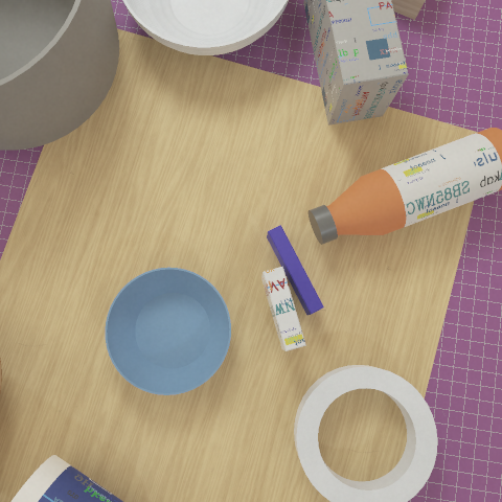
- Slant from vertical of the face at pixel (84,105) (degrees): 6
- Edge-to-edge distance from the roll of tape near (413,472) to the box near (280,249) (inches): 2
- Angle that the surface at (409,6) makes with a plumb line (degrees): 0
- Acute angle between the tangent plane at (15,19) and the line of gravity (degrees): 90
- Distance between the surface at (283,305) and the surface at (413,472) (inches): 6
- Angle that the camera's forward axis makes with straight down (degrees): 9
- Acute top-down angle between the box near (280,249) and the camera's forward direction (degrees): 28
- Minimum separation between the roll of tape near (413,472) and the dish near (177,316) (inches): 3
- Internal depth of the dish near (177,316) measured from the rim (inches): 1
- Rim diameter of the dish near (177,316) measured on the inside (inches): 4
